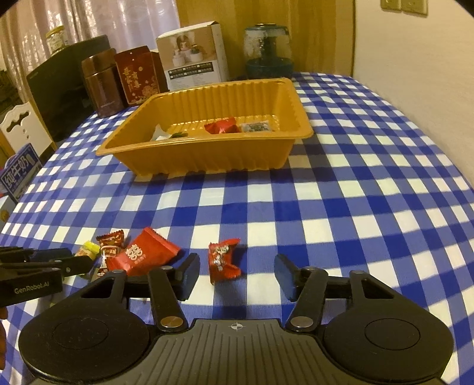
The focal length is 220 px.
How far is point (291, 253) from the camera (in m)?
0.190
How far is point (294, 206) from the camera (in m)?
0.227
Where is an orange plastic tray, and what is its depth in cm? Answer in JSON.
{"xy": [272, 100], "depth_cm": 35.9}
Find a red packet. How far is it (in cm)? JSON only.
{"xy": [221, 268], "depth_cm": 17.5}
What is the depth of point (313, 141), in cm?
30.8
